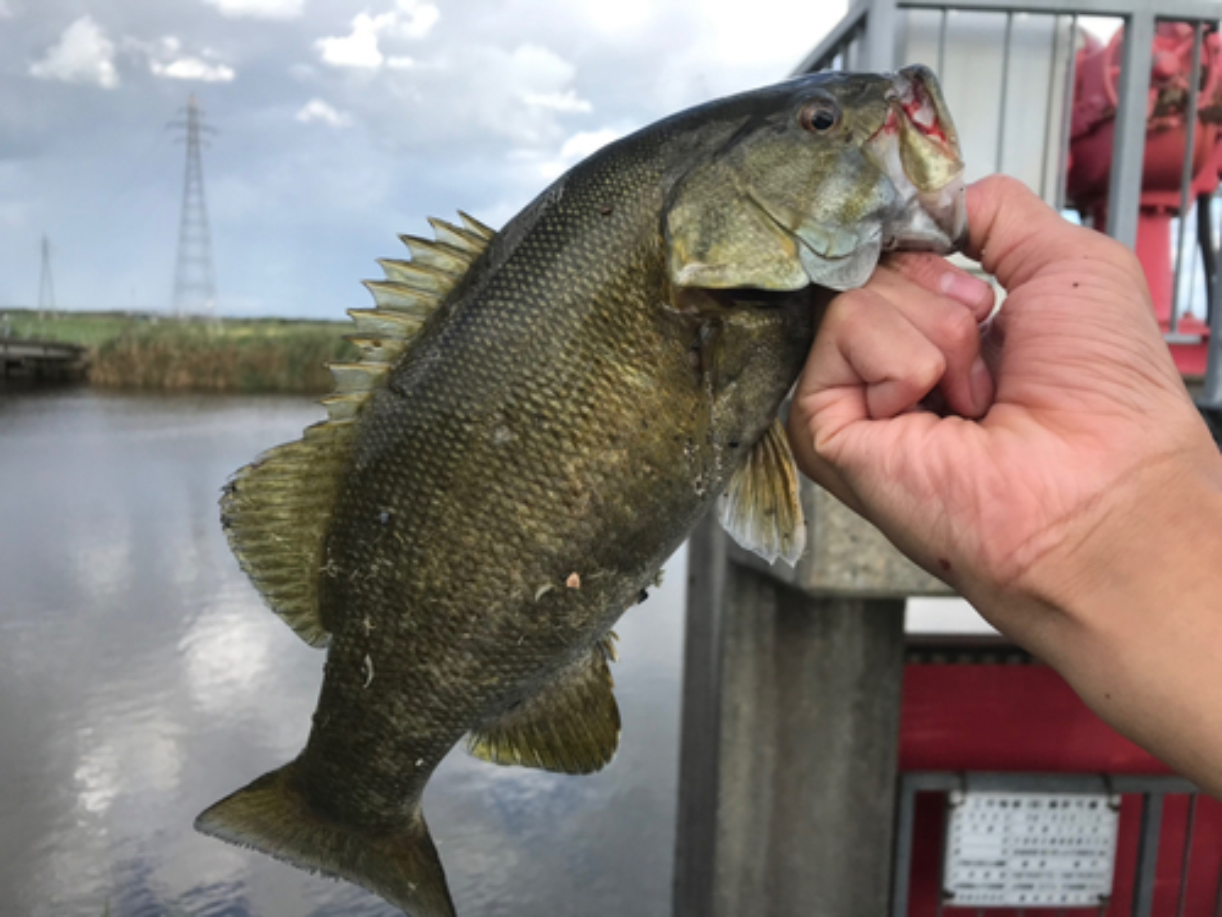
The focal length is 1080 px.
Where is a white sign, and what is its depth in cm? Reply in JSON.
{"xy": [1030, 849], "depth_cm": 251.3}
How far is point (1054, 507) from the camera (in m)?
1.115
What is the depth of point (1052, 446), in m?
1.128
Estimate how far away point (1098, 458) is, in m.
1.113
